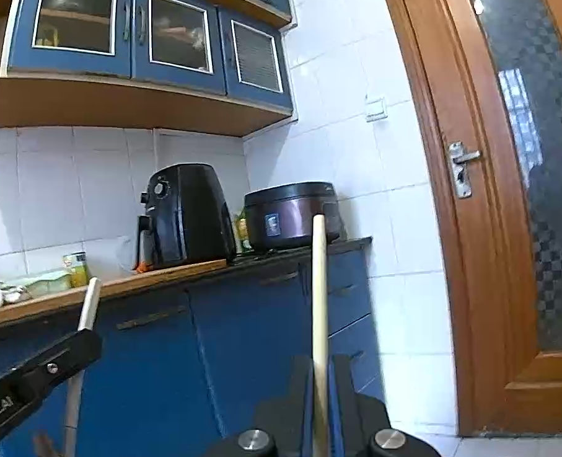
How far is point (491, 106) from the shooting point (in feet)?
3.404

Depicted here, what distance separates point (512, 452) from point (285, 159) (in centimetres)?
141.8

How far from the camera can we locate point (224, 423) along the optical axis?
75.1 centimetres

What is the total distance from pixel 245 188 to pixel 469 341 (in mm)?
1104

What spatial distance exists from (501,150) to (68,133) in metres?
1.371

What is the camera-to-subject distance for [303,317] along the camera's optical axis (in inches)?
40.23

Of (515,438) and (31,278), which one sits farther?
(515,438)

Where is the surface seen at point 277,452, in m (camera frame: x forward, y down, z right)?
(0.074, 0.049, -0.002)

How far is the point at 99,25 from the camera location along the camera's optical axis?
860mm

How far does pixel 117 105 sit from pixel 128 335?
0.737 meters

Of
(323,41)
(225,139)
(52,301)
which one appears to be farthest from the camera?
(225,139)

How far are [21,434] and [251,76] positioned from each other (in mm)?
1277

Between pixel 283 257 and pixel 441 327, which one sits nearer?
pixel 283 257

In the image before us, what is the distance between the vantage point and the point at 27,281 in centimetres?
86.0

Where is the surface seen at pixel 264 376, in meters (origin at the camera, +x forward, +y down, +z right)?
(0.871, 0.356, -0.043)

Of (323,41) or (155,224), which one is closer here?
(155,224)

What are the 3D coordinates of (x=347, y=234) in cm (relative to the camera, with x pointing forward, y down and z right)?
(139.4, 2.2, 24.5)

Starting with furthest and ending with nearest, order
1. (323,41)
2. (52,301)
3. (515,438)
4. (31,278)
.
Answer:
1. (323,41)
2. (515,438)
3. (31,278)
4. (52,301)

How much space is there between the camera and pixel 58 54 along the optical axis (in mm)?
764

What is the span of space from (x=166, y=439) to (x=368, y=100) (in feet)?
4.031

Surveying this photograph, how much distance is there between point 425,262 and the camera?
122.2cm

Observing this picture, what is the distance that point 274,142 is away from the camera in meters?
1.583

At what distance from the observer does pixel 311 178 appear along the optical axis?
1486 millimetres
